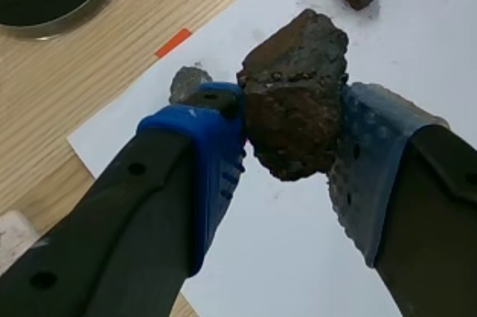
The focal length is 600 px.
Query: If the small rock at 182,80 and the rough dark brown mineral at 294,75 were packed into a tray keeping their left-to-right order from the photo, which end would the rough dark brown mineral at 294,75 go in, left or right?
a. right b. left
Result: a
Query: Which way should I push the rough dark brown mineral at 294,75 to get it closer to the small rock at 182,80: right or left, from the camera's view?
a. left b. right
Result: a
Query: Compared with the rough dark brown mineral at 294,75, does the small rock at 182,80 need the focus ring turned more toward minimum focus?
a. no b. yes
Result: a
